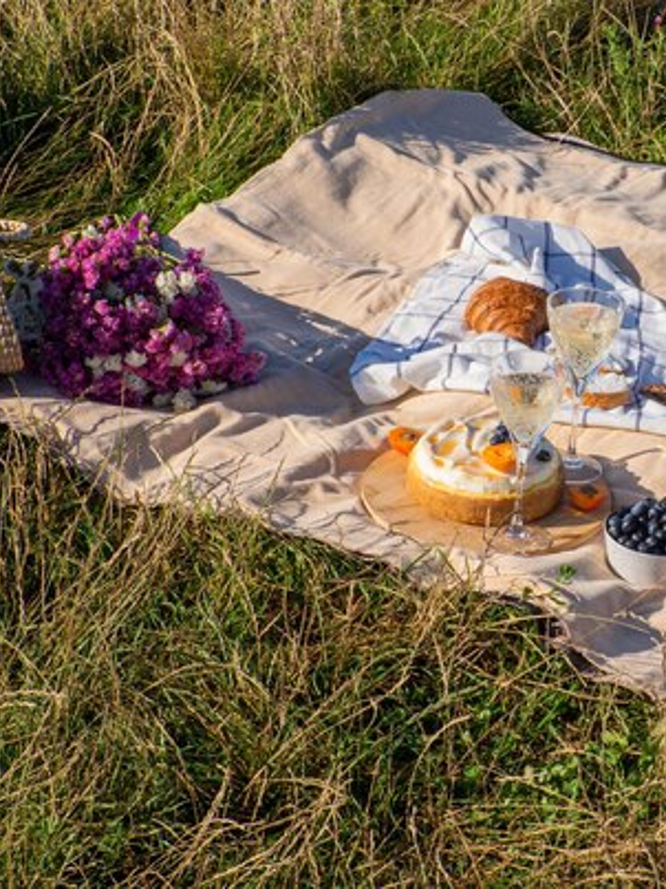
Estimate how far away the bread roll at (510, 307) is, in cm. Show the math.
Edges: (464, 308), (547, 326)
Actual size ≈ 26.3 cm
Apparent size = sqrt((547 - 464)^2 + (326 - 308)^2) = 85 px
Focal length ≈ 1690 px
Depth = focal length * actual size / apparent size = 1690 * 26.3 / 85 = 522.9 cm
